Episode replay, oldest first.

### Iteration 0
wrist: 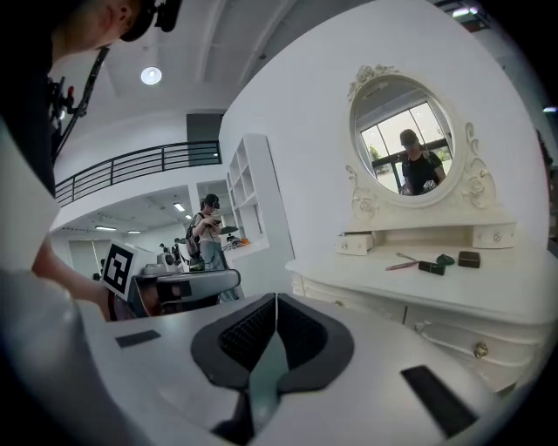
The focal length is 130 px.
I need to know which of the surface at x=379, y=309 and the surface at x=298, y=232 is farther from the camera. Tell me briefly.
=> Probably the surface at x=298, y=232.

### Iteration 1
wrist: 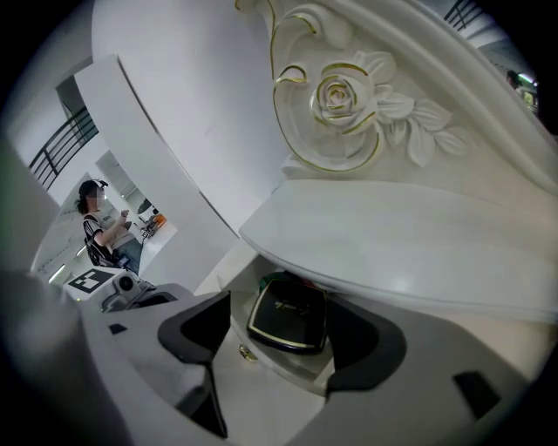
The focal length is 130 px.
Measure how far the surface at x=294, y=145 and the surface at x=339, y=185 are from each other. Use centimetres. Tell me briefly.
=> About 8.1 cm apart.
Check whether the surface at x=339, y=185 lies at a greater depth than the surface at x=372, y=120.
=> Yep.
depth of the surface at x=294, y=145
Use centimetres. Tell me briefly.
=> The camera is 15.9 cm from the surface at x=294, y=145.
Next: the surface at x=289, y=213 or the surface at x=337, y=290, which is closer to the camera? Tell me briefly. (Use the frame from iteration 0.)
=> The surface at x=337, y=290 is nearer the lens.
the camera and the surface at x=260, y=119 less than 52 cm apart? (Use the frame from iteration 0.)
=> Nope.
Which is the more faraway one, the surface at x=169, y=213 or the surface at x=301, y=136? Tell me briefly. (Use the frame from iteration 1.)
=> Looks like the surface at x=169, y=213.
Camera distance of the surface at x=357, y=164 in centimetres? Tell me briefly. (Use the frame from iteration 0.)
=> It's about 57.1 cm away.
